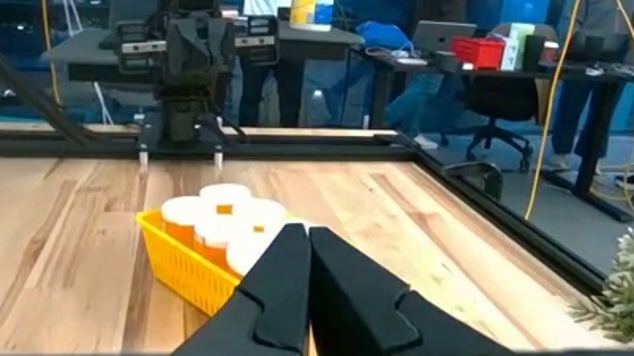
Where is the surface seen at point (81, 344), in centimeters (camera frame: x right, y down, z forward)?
(-16.8, 11.8, 35.5)

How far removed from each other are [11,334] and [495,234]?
49.2 cm

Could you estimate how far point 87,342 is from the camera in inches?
14.07

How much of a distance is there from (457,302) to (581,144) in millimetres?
3248

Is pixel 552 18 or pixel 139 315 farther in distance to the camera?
pixel 552 18

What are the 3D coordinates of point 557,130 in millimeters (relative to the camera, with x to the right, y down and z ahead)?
(1522, -306, 3426)

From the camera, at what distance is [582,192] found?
3.258 meters

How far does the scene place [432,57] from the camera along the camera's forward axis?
2782mm

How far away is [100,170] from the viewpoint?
66.2 cm

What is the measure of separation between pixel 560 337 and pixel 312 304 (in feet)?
1.352

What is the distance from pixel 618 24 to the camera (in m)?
2.985

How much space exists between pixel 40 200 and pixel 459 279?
458mm

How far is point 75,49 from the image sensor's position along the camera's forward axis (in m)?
1.292

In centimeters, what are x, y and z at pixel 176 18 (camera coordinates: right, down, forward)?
(-15.2, -17.2, 53.5)

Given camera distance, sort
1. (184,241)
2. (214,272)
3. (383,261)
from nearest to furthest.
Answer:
(214,272) < (184,241) < (383,261)

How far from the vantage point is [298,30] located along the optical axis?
134.5cm

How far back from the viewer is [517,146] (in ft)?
11.485

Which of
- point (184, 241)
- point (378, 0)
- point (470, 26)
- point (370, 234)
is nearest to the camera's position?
point (184, 241)

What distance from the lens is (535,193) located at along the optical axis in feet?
10.385

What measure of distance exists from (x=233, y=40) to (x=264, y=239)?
0.892ft

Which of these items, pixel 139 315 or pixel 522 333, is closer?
pixel 139 315

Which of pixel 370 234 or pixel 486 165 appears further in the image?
pixel 486 165

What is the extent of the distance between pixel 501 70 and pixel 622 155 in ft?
4.182
